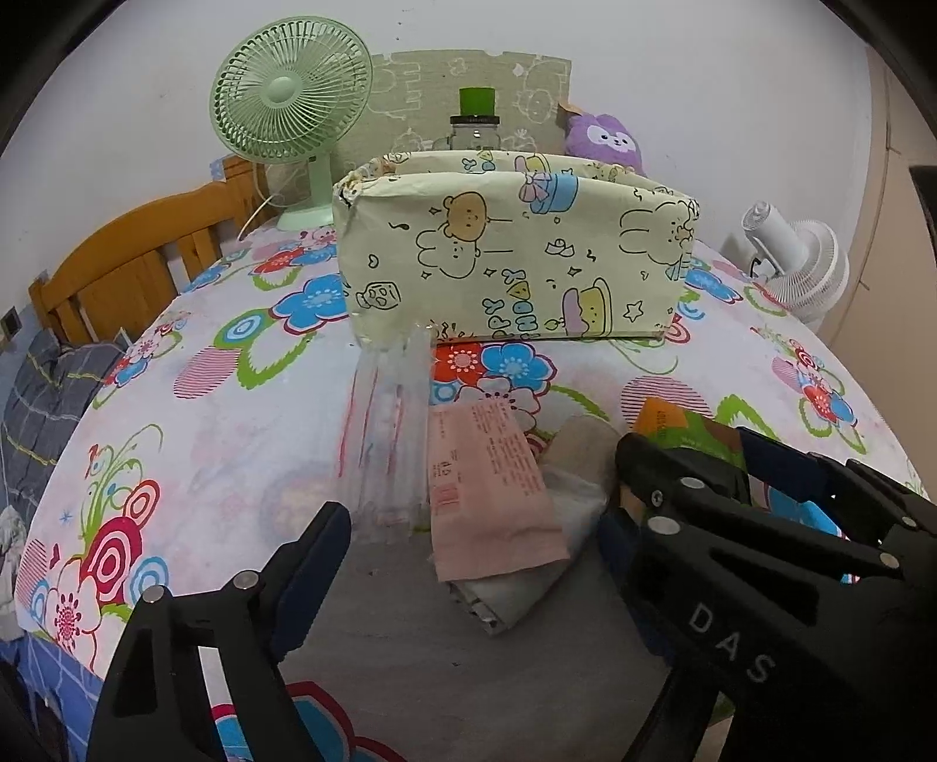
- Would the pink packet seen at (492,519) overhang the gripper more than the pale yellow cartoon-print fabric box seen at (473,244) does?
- no
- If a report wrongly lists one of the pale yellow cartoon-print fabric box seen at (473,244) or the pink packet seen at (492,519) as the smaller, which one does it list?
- the pale yellow cartoon-print fabric box
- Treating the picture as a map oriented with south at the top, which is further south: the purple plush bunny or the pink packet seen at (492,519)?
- the purple plush bunny
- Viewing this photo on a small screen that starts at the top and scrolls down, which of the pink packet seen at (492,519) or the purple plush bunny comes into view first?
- the purple plush bunny
